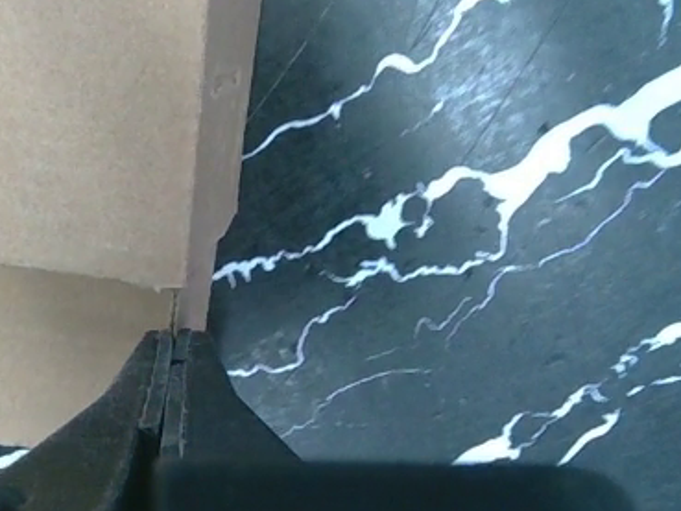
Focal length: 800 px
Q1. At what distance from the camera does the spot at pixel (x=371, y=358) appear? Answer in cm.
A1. 20.2 centimeters

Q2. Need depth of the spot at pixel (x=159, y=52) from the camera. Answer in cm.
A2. 11.7 centimeters

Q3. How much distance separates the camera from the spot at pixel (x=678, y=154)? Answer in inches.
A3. 7.4 inches

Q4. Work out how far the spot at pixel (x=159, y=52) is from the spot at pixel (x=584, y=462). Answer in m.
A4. 0.150 meters

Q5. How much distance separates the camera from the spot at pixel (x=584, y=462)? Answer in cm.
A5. 20.9 centimeters

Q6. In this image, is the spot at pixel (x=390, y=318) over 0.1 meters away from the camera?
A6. Yep

